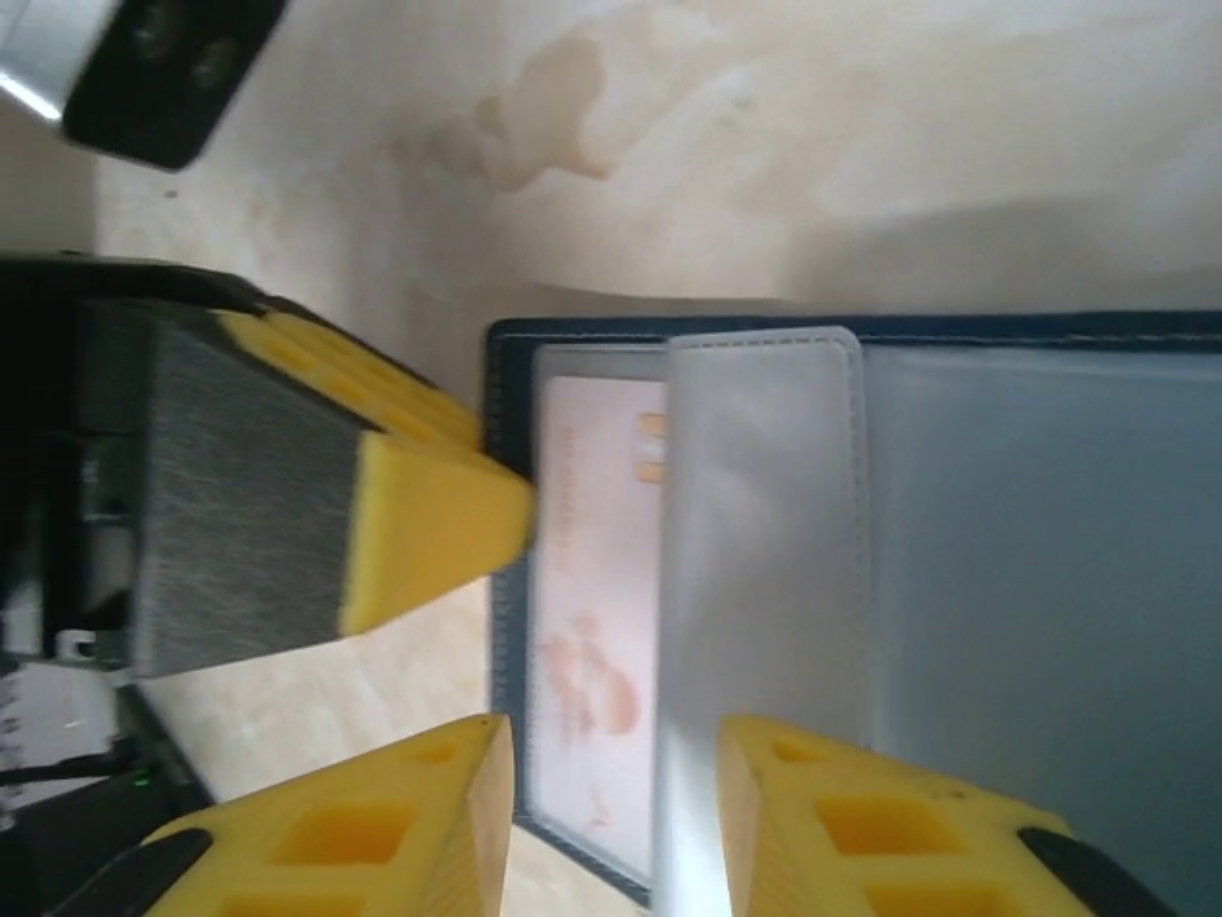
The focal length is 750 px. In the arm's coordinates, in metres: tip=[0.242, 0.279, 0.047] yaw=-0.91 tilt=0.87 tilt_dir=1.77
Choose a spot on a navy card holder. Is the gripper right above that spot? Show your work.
Navy card holder: pixel (1032, 554)
Going straight down, the gripper lands at: (759, 684)
Offset right in the picture ≈ 0.034 m
Offset up in the picture ≈ 0.024 m
Picture right, in the arm's axes = (cos(yaw), sin(yaw)) = (cos(-0.91), sin(-0.91)) = (0.614, -0.790)
Picture up, in the arm's axes = (-sin(yaw), cos(yaw)) = (0.790, 0.614)
Move = offset right · picture right + offset up · picture up = 0.034 · (0.614, -0.790) + 0.024 · (0.790, 0.614) = (0.040, -0.012) m
Goal = tip + move = (0.242, 0.279) + (0.040, -0.012) = (0.282, 0.267) m
Length of the move = √(0.040² + (-0.012)²) = 0.042 m
Lined up (within 0.02 m)? 0.042 ≥ 0.02, so no
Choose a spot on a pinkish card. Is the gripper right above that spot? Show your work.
Pinkish card: pixel (602, 574)
Going straight down, the gripper lands at: (759, 684)
Offset right in the picture ≈ -0.034 m
Offset up in the picture ≈ 0.011 m
Picture right, in the arm's axes = (cos(yaw), sin(yaw)) = (cos(-0.91), sin(-0.91)) = (0.614, -0.790)
Picture up, in the arm's axes = (-sin(yaw), cos(yaw)) = (0.790, 0.614)
Move = offset right · picture right + offset up · picture up = -0.034 · (0.614, -0.790) + 0.011 · (0.790, 0.614) = (-0.012, 0.034) m
Goal = tip + move = (0.242, 0.279) + (-0.012, 0.034) = (0.230, 0.313) m
Length of the move = √((-0.012)² + 0.034²) = 0.036 m
Lined up (within 0.02 m)? 0.036 ≥ 0.02, so no
